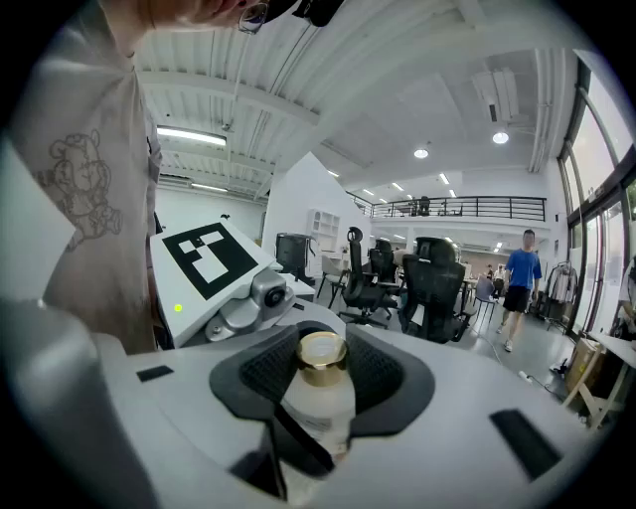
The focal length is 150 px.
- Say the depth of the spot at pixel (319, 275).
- 3.125 m.
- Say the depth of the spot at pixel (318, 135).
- 1.645 m.
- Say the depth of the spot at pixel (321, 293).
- 2.673 m.
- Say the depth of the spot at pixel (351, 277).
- 1.581 m.
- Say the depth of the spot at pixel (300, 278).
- 2.827 m.
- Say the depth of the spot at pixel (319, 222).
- 4.137 m.
